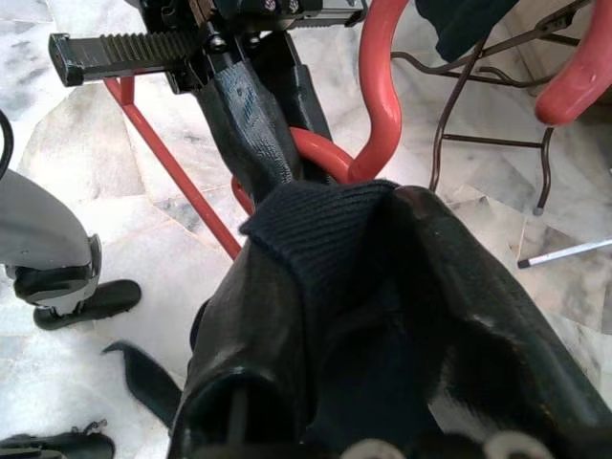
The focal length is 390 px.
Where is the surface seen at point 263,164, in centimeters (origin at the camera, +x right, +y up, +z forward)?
(-1.3, 1.7, 11.2)

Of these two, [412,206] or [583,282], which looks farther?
[583,282]

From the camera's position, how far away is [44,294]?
1.483ft

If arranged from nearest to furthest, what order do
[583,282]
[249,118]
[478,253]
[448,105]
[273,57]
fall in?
[478,253], [249,118], [273,57], [448,105], [583,282]

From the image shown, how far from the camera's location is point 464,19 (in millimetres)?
712

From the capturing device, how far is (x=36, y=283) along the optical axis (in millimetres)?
430

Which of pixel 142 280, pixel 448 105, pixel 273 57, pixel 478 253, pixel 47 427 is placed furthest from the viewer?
pixel 448 105

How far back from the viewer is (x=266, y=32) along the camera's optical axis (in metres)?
0.130

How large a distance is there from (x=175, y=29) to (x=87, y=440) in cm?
77.4

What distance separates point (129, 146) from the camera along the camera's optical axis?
942mm

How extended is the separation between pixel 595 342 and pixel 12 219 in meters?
1.395

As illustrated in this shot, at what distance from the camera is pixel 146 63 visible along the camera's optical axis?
0.116m

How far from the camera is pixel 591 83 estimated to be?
80mm

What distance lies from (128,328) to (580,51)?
2.815 ft

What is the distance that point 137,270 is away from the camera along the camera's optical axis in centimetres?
83.8

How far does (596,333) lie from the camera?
1142 millimetres

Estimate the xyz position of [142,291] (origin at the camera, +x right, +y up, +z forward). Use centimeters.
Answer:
(-35.2, -14.1, 82.2)

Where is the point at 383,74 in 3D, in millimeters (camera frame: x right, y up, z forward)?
(18, 35, 91)

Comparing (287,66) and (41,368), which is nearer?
(287,66)

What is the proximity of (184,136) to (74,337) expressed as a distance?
53.1 cm

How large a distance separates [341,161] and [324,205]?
0.044m

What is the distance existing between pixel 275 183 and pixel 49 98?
3.501 ft
